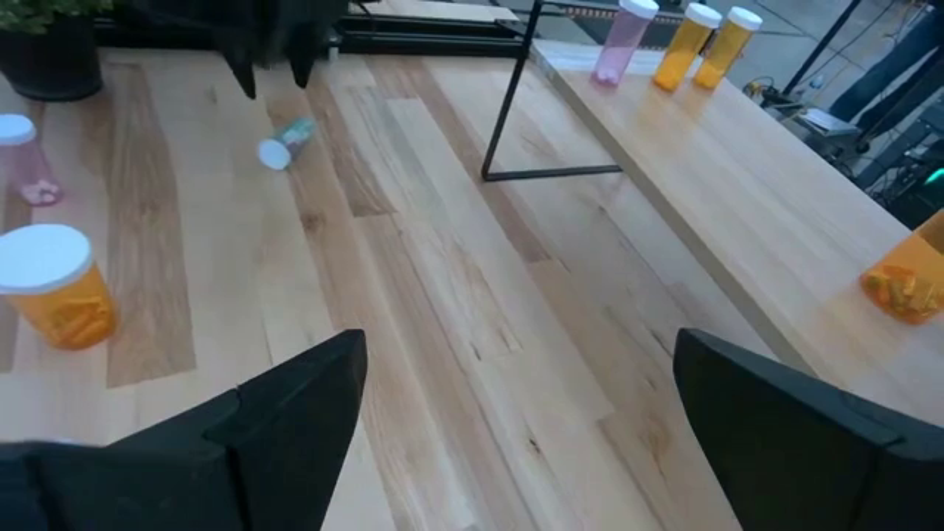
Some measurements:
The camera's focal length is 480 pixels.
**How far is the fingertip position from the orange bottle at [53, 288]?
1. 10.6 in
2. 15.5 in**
1. 10.6 in

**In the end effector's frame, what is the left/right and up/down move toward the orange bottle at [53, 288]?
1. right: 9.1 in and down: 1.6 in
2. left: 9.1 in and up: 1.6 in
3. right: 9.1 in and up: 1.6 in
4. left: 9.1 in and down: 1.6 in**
4. left: 9.1 in and down: 1.6 in

